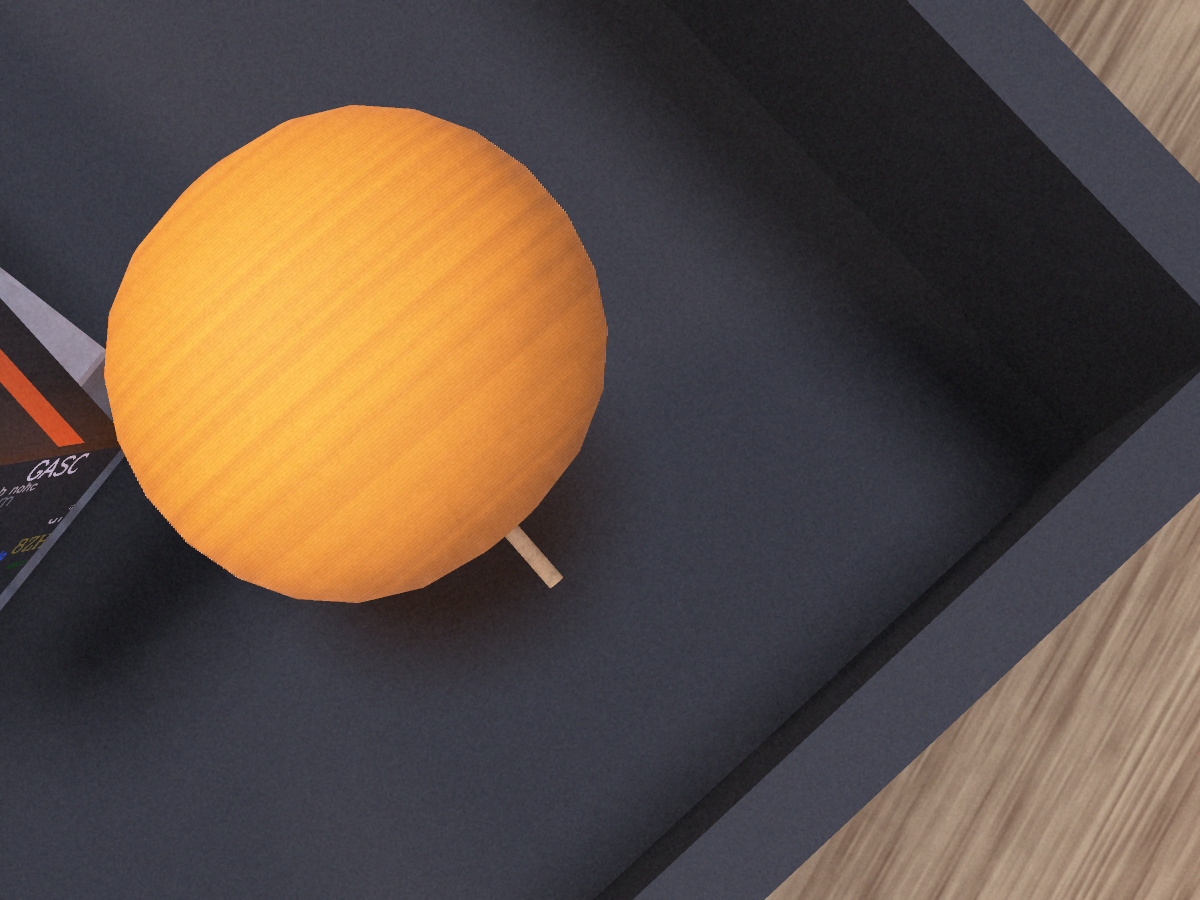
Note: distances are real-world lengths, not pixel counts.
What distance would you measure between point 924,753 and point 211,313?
0.185 metres

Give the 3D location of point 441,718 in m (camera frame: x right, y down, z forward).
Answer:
(-0.028, 0.048, 0.480)

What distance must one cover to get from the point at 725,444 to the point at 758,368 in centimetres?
1.5

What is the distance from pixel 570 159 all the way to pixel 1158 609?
13.5cm

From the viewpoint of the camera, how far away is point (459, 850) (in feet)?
1.564

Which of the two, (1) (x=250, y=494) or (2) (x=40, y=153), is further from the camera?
(2) (x=40, y=153)

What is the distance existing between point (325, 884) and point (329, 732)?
27mm

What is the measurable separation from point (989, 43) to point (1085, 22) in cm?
13.1

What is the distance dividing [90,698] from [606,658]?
0.093m

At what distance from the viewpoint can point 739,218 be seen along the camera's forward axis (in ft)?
1.610

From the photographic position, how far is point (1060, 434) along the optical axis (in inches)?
19.12

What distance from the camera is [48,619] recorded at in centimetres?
48.2

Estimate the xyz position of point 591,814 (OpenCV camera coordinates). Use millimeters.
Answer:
(-2, 65, 478)

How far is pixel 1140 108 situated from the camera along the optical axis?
496mm

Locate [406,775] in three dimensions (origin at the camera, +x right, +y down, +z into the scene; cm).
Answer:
(-3.5, 5.8, 47.8)

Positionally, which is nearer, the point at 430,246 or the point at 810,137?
the point at 430,246

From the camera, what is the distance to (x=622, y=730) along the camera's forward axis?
479 millimetres

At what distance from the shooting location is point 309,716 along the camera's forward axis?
0.480 metres

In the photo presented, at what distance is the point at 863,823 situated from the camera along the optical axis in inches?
18.91

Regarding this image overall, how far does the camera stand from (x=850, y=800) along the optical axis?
1.187 feet
